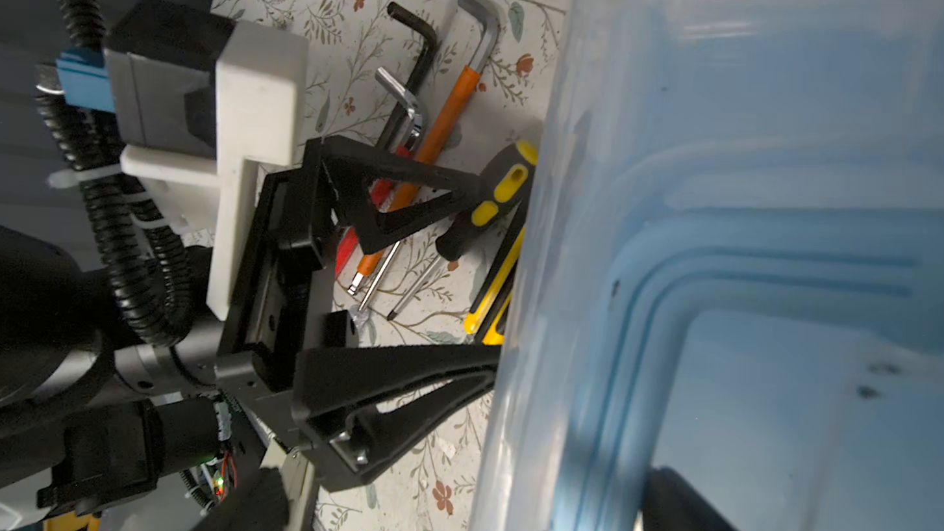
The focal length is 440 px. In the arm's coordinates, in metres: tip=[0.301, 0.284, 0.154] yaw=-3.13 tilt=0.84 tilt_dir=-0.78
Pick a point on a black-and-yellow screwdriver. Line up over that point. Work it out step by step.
Black-and-yellow screwdriver: pixel (509, 170)
Where the gripper would land: (645, 379)
Offset right in the image ≈ -0.058 m
Offset up in the image ≈ 0.099 m
Image right, in the arm's axes = (cos(yaw), sin(yaw)) = (cos(-3.13), sin(-3.13)) = (-1.000, -0.012)
Image up, in the arm's axes = (-sin(yaw), cos(yaw)) = (0.012, -1.000)
Move = offset right * image right + offset up * image up = -0.058 * (-1.000, -0.012) + 0.099 * (0.012, -1.000) = (0.059, -0.098) m
Target = tip + move = (0.301, 0.284) + (0.059, -0.098) = (0.360, 0.186) m
Length of the move = sqrt(0.059^2 + (-0.098)^2) = 0.114 m
Lined up before the move (within 0.02 m)? 0.114 >= 0.02, so no
